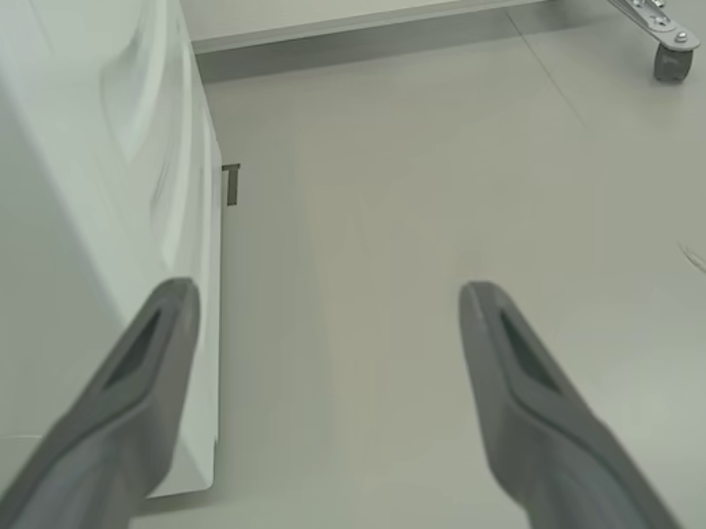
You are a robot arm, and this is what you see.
From where this photo was taken, how far away is the point at (546, 200)? A rough figure will do. Tell me briefly.
Answer:
Roughly 767 mm from the viewpoint.
which one is more distant the point at (550, 38) or the point at (411, 467)
Answer in a sentence.
Answer:
The more distant is the point at (550, 38).
How far does the camera sit from the point at (449, 44)? A rough figure will do. Tell me briefly.
Answer:
Somewhere near 1054 mm.
What's the length of the vector from the point at (411, 467) to the point at (550, 38)? A rough figure will do. Answer in a sentence.
Answer:
I'd say 747 mm.
